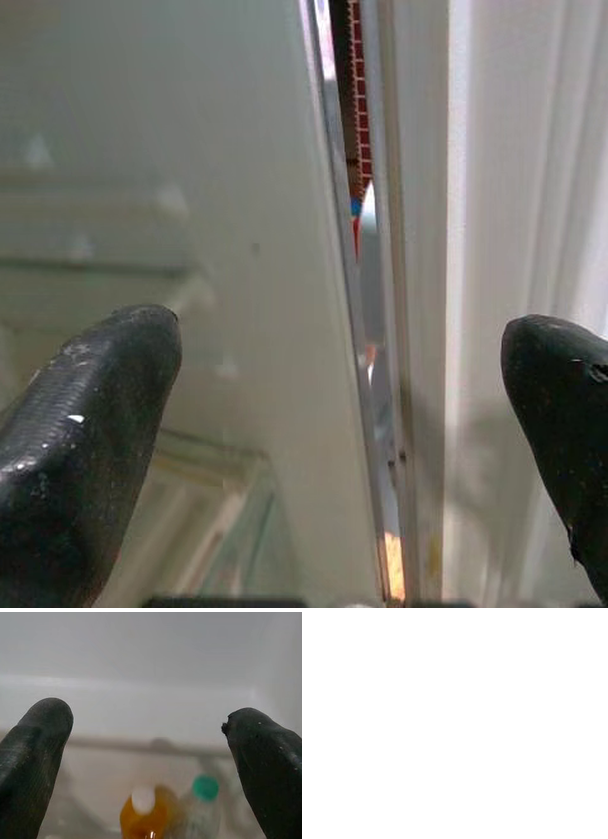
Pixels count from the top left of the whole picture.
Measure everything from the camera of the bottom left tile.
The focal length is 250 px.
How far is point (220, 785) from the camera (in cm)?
25.4
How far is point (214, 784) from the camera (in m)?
0.257
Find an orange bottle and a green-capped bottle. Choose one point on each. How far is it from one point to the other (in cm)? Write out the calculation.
Orange bottle: pixel (143, 818), depth ≈ 30.2 cm
Green-capped bottle: pixel (198, 814), depth ≈ 29.5 cm
Gap across the image ≈ 6.6 cm
Depth gap = 30.2 - 29.5 = 0.7 cm
Total distance = √(gap across the image² + depth gap²) = √(6.6² + 0.7²) = 6.6 cm
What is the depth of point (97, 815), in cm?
35.3
